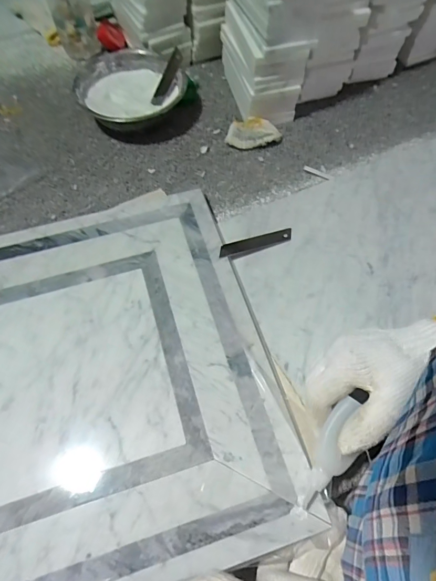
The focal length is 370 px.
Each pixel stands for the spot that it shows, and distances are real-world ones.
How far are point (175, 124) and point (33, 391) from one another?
44.3cm

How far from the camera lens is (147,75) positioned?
626mm

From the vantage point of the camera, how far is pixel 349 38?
21.96 inches

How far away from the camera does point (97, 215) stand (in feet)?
1.581

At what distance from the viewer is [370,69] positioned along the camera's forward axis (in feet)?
2.095

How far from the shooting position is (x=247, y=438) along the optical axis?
0.350m

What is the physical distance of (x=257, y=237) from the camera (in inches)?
18.50

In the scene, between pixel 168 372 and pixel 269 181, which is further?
pixel 269 181

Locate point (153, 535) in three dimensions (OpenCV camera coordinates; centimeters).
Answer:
(-5.4, 20.5, 31.3)

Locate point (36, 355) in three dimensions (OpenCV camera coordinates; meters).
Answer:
(-0.188, 0.068, 0.387)

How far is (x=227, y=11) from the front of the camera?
587 millimetres

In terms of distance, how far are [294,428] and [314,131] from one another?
45.7cm

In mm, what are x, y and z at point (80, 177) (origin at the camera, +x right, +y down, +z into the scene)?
(-200, -164, 544)

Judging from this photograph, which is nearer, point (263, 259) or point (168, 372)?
point (168, 372)

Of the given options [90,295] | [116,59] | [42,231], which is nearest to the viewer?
[90,295]

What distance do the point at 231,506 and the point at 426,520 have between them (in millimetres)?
181

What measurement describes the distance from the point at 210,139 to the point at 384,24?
0.323 metres

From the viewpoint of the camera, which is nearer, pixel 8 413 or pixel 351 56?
pixel 8 413

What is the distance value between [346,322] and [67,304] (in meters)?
0.313

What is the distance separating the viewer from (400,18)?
0.584 m

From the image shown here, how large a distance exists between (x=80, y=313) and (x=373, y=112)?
0.551 metres

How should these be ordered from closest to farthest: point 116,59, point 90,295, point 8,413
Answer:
point 8,413, point 90,295, point 116,59

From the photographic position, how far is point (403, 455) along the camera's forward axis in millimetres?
219
